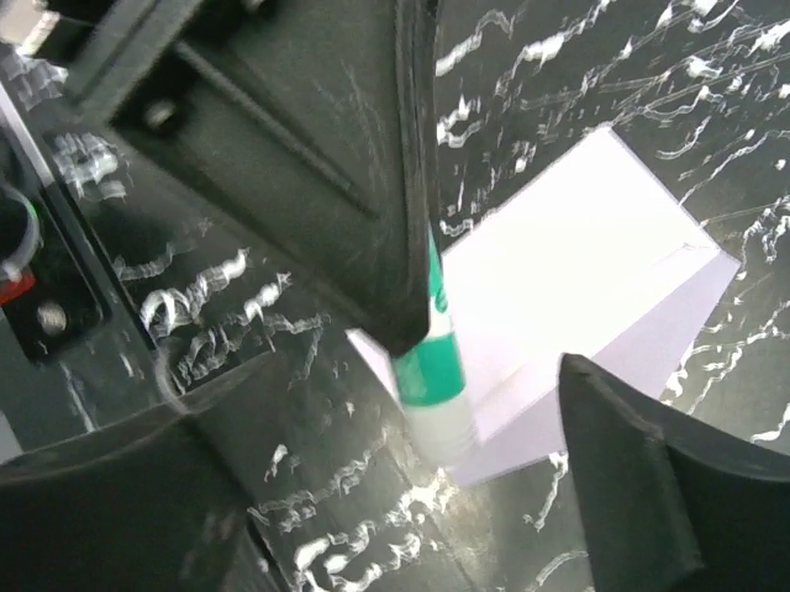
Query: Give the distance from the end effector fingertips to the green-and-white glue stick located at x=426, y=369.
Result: roughly 12 mm
